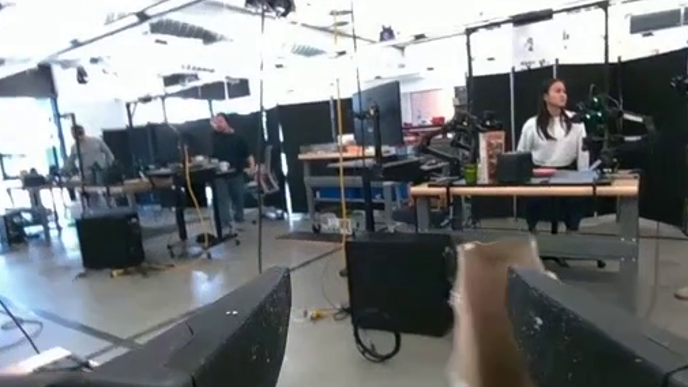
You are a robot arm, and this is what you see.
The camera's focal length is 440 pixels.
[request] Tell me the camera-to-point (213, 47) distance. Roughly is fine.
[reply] 5.4m
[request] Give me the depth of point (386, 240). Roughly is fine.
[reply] 2.5m
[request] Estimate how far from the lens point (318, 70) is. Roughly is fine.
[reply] 5.4m
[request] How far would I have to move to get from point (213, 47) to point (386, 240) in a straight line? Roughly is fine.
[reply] 4.0m
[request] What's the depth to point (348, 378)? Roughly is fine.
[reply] 2.3m
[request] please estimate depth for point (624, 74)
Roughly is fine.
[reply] 3.9m
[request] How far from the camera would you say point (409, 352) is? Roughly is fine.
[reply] 2.5m
